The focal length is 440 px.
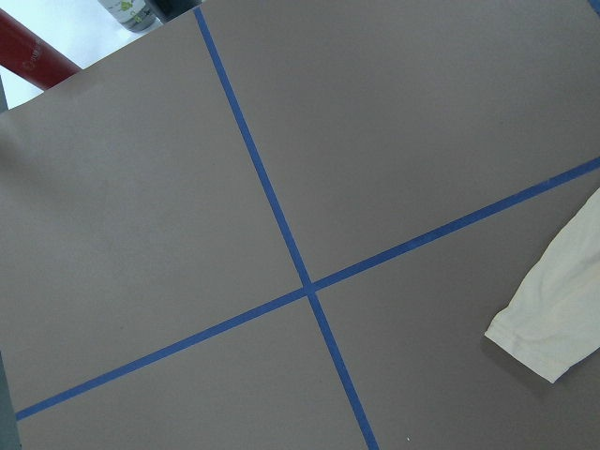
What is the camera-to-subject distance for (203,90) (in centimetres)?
54.7

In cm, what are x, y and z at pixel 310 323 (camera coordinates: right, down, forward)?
(1.1, 10.3, 46.6)

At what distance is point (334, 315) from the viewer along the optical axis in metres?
0.462

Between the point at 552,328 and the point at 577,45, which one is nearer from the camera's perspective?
the point at 552,328

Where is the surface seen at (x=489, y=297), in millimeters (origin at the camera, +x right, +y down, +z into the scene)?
(187, 69, 431)

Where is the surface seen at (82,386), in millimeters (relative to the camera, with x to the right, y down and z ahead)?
(-258, 188, 513)

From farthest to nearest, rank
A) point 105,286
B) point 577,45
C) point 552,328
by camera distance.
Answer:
point 105,286, point 577,45, point 552,328

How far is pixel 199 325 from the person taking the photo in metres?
0.494

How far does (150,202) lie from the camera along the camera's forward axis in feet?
1.757

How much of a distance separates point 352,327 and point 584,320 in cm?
21.7

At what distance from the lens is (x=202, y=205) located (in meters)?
0.519

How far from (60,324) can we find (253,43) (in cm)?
42.1

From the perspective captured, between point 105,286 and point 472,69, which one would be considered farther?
point 105,286

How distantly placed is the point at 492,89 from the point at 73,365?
1.880 ft

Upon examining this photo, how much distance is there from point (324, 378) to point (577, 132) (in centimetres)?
35.9

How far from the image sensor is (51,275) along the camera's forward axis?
55.0 centimetres

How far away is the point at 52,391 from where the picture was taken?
52.1 centimetres

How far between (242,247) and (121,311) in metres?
0.167

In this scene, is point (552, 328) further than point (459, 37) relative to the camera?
No

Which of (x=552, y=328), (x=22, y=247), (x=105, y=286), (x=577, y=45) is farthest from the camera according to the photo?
(x=22, y=247)

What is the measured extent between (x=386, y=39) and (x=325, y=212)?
0.700ft

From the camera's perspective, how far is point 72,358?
52.2 centimetres

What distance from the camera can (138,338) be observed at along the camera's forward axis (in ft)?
1.665
